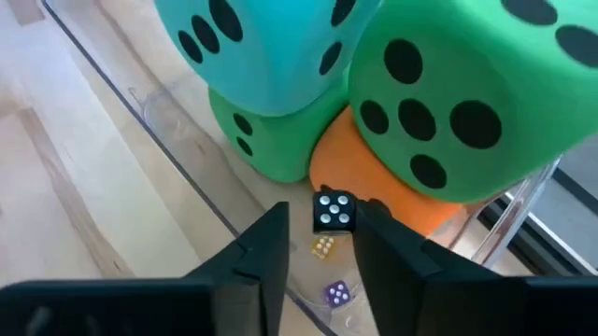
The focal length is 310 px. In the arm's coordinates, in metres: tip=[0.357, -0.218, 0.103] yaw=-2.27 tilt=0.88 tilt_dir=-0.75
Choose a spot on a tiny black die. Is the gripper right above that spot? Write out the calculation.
Tiny black die: pixel (333, 210)
Where the gripper would land: (325, 219)
Gap right in the image ≈ 0.002 m
Gap up in the image ≈ 0.002 m
Image right, in the arm's axes = (cos(yaw), sin(yaw)) = (cos(-2.27), sin(-2.27)) = (-0.644, -0.765)
Image up, in the arm's axes = (-sin(yaw), cos(yaw)) = (0.765, -0.644)
Move = gap right × image right + gap up × image up = 0.002 × (-0.644, -0.765) + 0.002 × (0.765, -0.644) = (0.000, -0.003) m
Goal = tip + move = (0.357, -0.218) + (0.000, -0.003) = (0.357, -0.221) m
Distance to move = √(0.000² + (-0.003)²) = 0.003 m
Lined up (within 0.02 m)? 0.003 < 0.02, so yes
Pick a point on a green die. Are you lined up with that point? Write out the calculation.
Green die: pixel (459, 103)
Where the gripper would land: (325, 219)
Gap right in the image ≈ 0.041 m
Gap up in the image ≈ 0.029 m
Image right, in the arm's axes = (cos(yaw), sin(yaw)) = (cos(-2.27), sin(-2.27)) = (-0.644, -0.765)
Image up, in the arm's axes = (-sin(yaw), cos(yaw)) = (0.765, -0.644)
Move = gap right × image right + gap up × image up = 0.041 × (-0.644, -0.765) + 0.029 × (0.765, -0.644) = (-0.004, -0.050) m
Goal = tip + move = (0.357, -0.218) + (-0.004, -0.050) = (0.353, -0.268) m
Distance to move = √((-0.004)² + (-0.050)²) = 0.050 m
Lined up (within 0.02 m)? 0.050 ≥ 0.02, so no
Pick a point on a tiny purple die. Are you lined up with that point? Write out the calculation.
Tiny purple die: pixel (337, 293)
Where the gripper would land: (325, 219)
Gap right in the image ≈ 0.022 m
Gap up in the image ≈ -0.011 m
Image right, in the arm's axes = (cos(yaw), sin(yaw)) = (cos(-2.27), sin(-2.27)) = (-0.644, -0.765)
Image up, in the arm's axes = (-sin(yaw), cos(yaw)) = (0.765, -0.644)
Move = gap right × image right + gap up × image up = 0.022 × (-0.644, -0.765) + (-0.011) × (0.765, -0.644) = (-0.023, -0.010) m
Goal = tip + move = (0.357, -0.218) + (-0.023, -0.010) = (0.334, -0.228) m
Distance to move = √((-0.023)² + (-0.010)²) = 0.025 m
Lined up (within 0.02 m)? 0.025 ≥ 0.02, so no
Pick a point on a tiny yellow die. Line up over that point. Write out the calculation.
Tiny yellow die: pixel (323, 246)
Where the gripper would land: (325, 219)
Gap right in the image ≈ 0.015 m
Gap up in the image ≈ 0.020 m, ignoring height (the point only appears below the landing spot because of the viewpoint)
Image right, in the arm's axes = (cos(yaw), sin(yaw)) = (cos(-2.27), sin(-2.27)) = (-0.644, -0.765)
Image up, in the arm's axes = (-sin(yaw), cos(yaw)) = (0.765, -0.644)
Move = gap right × image right + gap up × image up = 0.015 × (-0.644, -0.765) + 0.020 × (0.765, -0.644) = (0.006, -0.024) m
Goal = tip + move = (0.357, -0.218) + (0.006, -0.024) = (0.363, -0.242) m
Distance to move = √(0.006² + (-0.024)²) = 0.025 m
Lined up before moving (within 0.02 m)? 0.025 ≥ 0.02, so no
